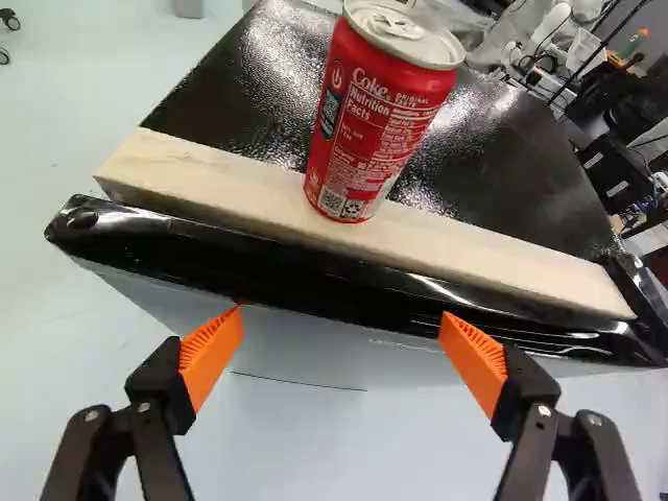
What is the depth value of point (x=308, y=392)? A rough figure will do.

Depth: 84 cm.

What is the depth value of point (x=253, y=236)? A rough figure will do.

Depth: 16 cm.

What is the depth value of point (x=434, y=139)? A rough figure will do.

Depth: 27 cm.

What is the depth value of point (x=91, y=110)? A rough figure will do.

Depth: 116 cm.

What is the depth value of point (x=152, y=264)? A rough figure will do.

Depth: 14 cm.

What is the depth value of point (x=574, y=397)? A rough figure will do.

Depth: 110 cm.

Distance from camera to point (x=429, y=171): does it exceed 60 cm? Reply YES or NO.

NO

